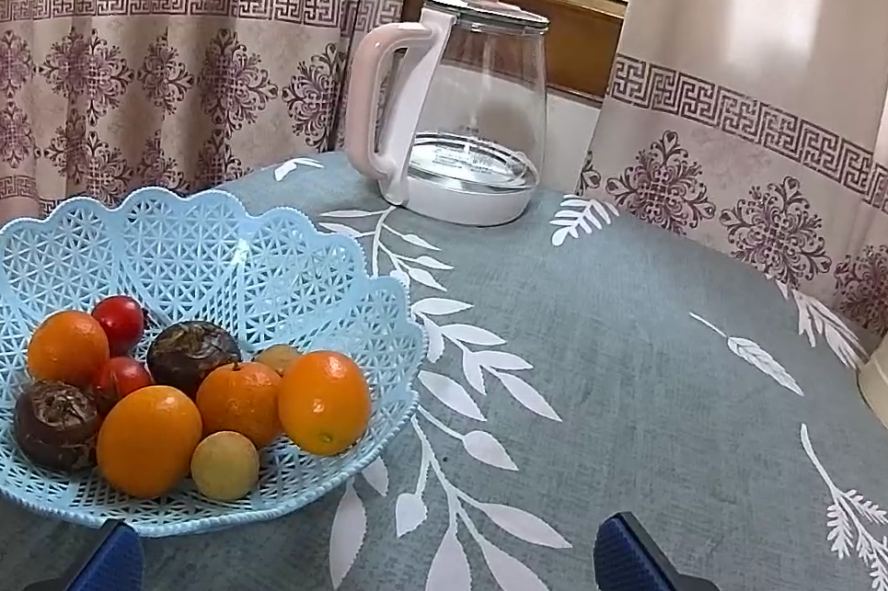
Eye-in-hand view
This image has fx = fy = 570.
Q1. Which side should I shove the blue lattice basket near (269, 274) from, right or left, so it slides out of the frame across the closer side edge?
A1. right

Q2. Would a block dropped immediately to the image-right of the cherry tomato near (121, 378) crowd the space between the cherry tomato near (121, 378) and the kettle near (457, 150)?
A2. yes

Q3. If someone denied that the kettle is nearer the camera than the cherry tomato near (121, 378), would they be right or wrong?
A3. right

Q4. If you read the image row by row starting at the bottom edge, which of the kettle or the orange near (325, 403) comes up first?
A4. the orange

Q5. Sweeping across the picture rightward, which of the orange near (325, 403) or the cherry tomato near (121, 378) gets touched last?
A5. the orange

